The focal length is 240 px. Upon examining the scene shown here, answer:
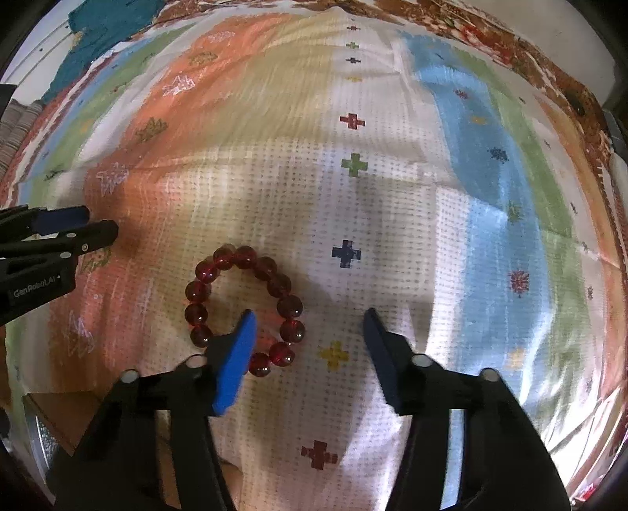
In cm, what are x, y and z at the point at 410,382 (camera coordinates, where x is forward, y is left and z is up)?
(7.1, -3.4, -4.3)

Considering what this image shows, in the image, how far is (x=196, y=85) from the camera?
0.184 meters

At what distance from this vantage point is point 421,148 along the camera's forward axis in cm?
16.0

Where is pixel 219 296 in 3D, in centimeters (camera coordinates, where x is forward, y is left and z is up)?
(12.7, 5.3, -2.2)

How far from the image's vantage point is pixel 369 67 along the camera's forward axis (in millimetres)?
196

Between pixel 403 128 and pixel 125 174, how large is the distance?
0.739ft

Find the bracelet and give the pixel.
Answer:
(243, 310)

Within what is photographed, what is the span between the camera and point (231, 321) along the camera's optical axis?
12.4cm

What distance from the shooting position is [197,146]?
0.150m

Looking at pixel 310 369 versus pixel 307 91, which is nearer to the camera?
pixel 310 369

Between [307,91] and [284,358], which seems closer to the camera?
[284,358]

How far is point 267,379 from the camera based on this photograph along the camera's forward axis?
11.6cm

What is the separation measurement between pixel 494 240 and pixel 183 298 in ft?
0.697

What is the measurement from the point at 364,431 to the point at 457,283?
10.3 cm

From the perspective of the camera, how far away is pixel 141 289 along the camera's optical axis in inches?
5.03

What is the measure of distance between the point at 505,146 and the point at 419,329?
0.708 ft

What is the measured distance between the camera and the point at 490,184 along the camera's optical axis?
0.151 metres

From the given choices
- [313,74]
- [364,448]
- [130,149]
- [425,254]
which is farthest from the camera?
[313,74]
